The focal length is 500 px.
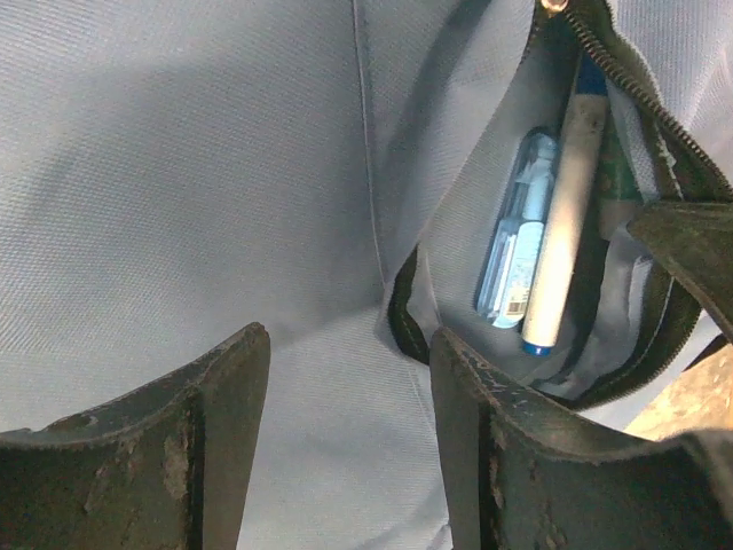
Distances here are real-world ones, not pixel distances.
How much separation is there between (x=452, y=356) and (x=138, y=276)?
9.2 cm

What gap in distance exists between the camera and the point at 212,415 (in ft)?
0.31

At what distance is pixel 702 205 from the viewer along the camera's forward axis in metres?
0.13

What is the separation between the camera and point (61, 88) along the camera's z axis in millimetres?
120

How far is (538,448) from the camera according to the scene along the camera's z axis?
6.0cm

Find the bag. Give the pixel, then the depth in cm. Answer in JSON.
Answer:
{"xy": [112, 172], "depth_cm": 13.0}

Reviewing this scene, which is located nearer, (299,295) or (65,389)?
(65,389)

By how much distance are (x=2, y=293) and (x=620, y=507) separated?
0.474 feet

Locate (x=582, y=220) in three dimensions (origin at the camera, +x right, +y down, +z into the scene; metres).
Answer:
(0.087, -0.022, 0.199)

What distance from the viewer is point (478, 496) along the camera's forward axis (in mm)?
83

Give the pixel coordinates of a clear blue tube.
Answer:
(515, 246)

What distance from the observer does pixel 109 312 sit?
0.14 m

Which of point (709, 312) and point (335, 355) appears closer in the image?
point (709, 312)

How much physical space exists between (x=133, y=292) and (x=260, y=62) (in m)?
0.07

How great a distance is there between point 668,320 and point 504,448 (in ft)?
0.42

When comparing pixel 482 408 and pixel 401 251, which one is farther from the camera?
pixel 401 251

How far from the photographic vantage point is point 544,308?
0.689 ft

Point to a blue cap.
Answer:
[591,78]

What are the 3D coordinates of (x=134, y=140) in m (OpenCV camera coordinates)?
(-0.061, -0.036, 0.131)

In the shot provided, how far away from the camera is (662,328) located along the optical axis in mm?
168
